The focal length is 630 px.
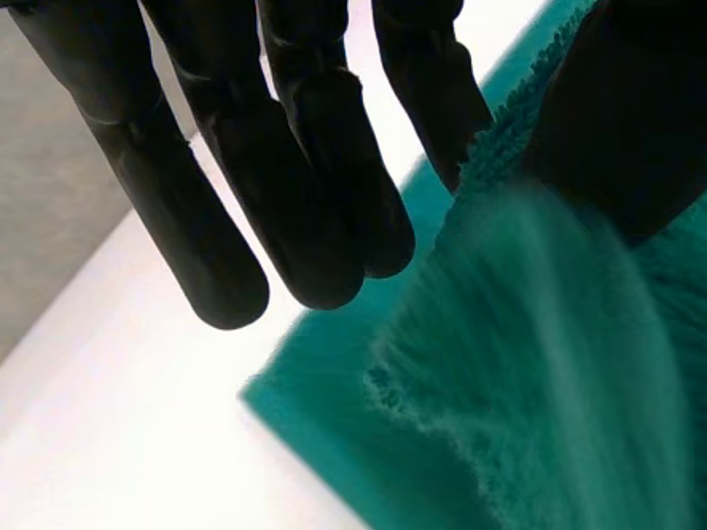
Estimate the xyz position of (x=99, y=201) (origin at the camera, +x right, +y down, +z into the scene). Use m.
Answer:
(-0.253, -0.062, 0.645)

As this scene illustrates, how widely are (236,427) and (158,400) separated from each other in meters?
0.088

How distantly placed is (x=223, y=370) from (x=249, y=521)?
9.9 centimetres

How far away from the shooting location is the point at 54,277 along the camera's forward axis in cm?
64.5

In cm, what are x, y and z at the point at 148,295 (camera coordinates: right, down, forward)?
(-15.4, 2.4, 48.0)

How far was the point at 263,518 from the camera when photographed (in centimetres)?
25.6

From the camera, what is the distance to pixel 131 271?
0.543 metres

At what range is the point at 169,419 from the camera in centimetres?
34.8

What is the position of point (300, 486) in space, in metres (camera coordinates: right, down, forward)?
(-0.022, 0.091, 0.252)

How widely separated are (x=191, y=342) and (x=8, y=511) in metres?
0.182

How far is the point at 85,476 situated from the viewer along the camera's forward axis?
0.374m

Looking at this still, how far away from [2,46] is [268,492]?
50.1 cm

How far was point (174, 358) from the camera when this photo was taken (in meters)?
0.387

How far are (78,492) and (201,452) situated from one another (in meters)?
0.114

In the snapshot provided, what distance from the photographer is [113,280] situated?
55.5 centimetres

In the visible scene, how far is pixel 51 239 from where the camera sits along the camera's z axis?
0.634 m

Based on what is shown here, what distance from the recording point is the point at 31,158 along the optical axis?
0.607 meters
